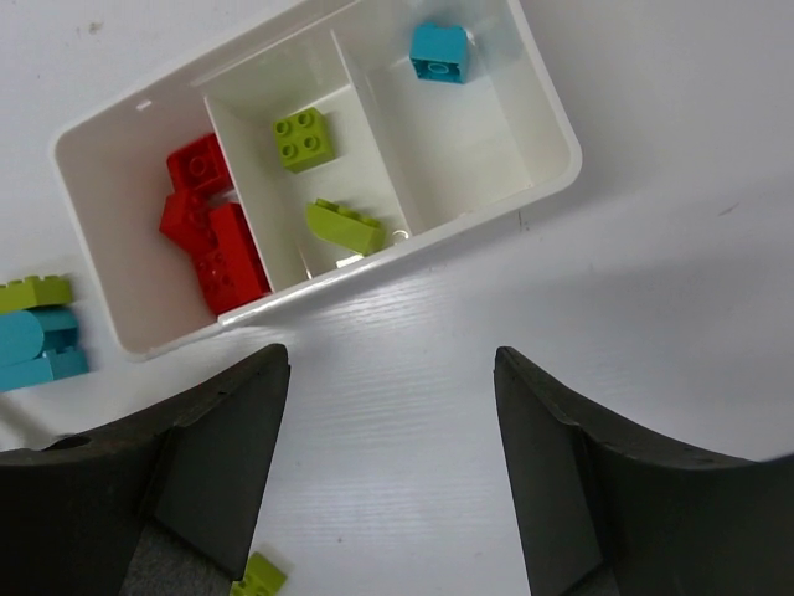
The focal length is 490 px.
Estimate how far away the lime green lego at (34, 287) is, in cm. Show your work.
Actual size ≈ 2.3 cm
Edges: (33, 276), (37, 307)
Size in pixels = √((37 − 33)² + (307 − 276)²) = 31 px
Distance = focal length × actual size ÷ size in pixels = 490 × 2.3 ÷ 31 = 36.4 cm
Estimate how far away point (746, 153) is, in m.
0.29
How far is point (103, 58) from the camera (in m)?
0.37
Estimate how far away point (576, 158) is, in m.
0.22
